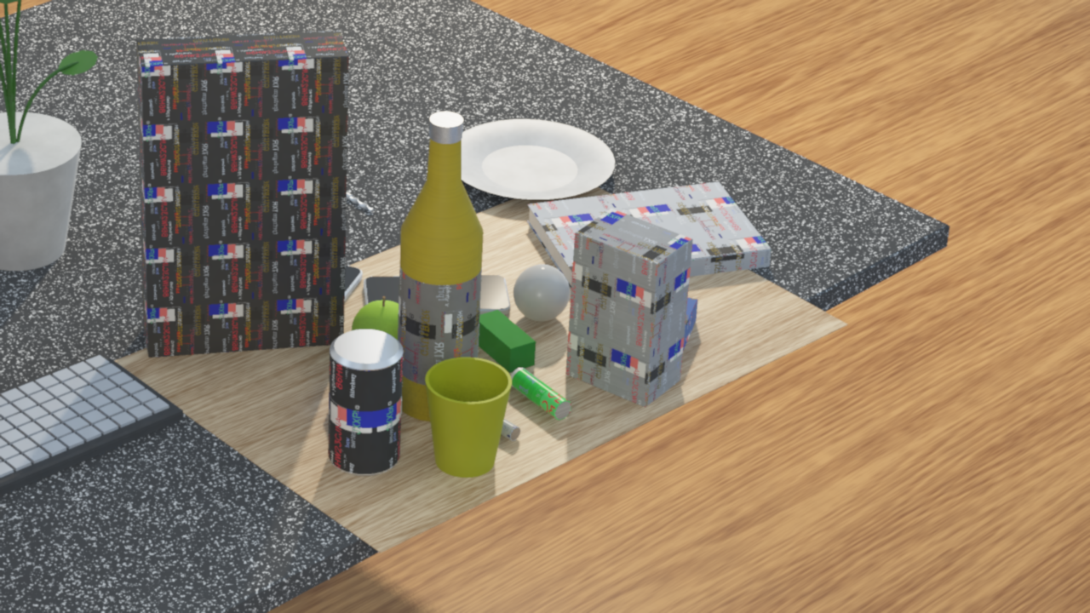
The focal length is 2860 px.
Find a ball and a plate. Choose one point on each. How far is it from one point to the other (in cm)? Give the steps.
Ball: at (541, 293), depth ≈ 281.7 cm
Plate: at (534, 159), depth ≈ 313.7 cm
Offset across the image ≈ 14.9 cm
Depth offset = 313.7 - 281.7 = 32.0 cm
Total distance = √(offset across the image² + depth offset²) = √(14.9² + 32.0²) = 35.3 cm
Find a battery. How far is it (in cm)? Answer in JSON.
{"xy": [541, 393], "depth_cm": 270.6}
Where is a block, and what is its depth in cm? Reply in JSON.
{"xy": [506, 341], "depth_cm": 276.4}
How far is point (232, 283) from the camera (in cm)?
273.4
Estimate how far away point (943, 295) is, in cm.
412.9
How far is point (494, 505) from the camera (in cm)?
362.1
